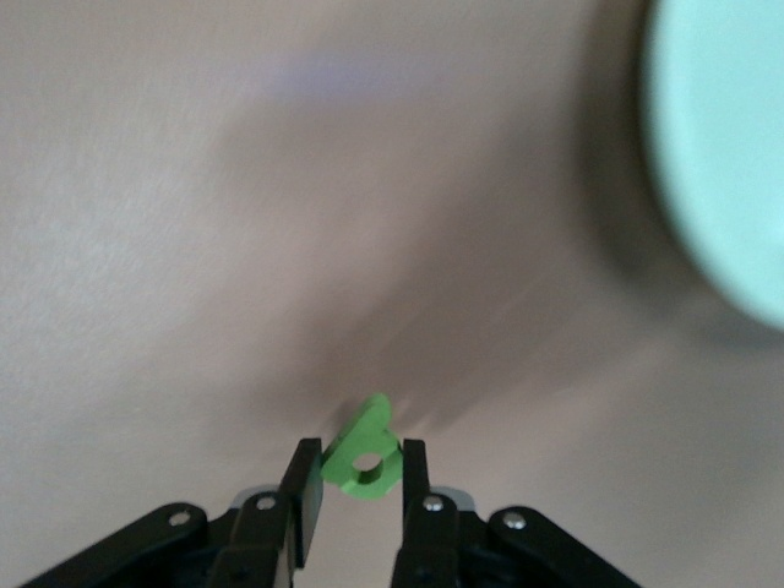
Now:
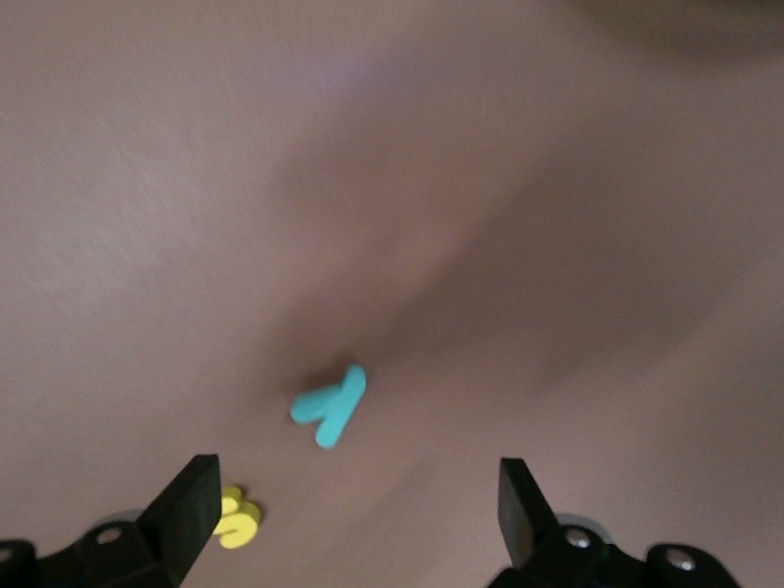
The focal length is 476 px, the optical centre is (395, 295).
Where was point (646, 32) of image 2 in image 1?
[716, 323]
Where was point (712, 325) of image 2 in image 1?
[751, 546]
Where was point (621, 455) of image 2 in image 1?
out of view
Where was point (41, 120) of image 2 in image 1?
[167, 403]
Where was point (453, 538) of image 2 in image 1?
out of view
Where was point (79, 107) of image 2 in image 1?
[204, 392]
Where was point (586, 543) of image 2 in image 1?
on the gripper
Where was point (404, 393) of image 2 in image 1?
out of view
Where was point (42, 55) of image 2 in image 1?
[175, 351]
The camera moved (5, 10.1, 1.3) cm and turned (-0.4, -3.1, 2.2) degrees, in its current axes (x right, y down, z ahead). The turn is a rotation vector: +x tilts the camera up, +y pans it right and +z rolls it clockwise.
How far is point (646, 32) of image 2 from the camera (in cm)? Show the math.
Match in image 1: (716, 323)
Lens distortion: small
With the camera's turn undone = (716, 323) rotated by (0.4, 3.1, -2.2) degrees = (756, 307)
Disparity in y = 307 - 32 = 275 px
Pixels from centre = 307 - 295 = 12 px
Depth = (focal length · move down - pixels from centre · move ahead) / disparity = (476 · 10.1 - 12 · 1.3) / 275 = (4807.6 - 15.6) / 275 = 4792 / 275 = 17.4 cm
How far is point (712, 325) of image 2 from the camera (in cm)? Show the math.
Match in image 1: (751, 546)
Lens distortion: small
With the camera's turn undone = (751, 546) rotated by (0.4, 3.1, -2.2) degrees = (801, 538)
Disparity in y = 538 - 325 = 213 px
Pixels from centre = 538 - 295 = 243 px
Depth = (focal length · move down - pixels from centre · move ahead) / disparity = (476 · 10.1 - 243 · 1.3) / 213 = (4807.6 - 315.9) / 213 = 4491.7 / 213 = 21.1 cm
